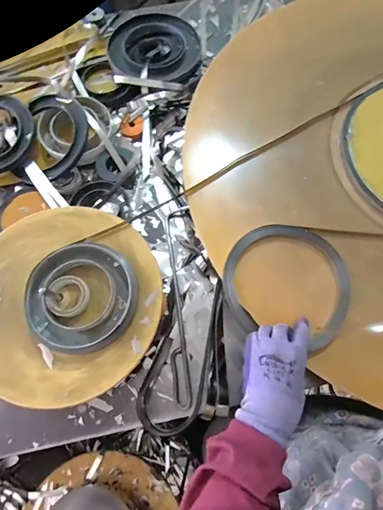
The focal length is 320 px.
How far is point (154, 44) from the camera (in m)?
0.662
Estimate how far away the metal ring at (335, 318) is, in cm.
47.4
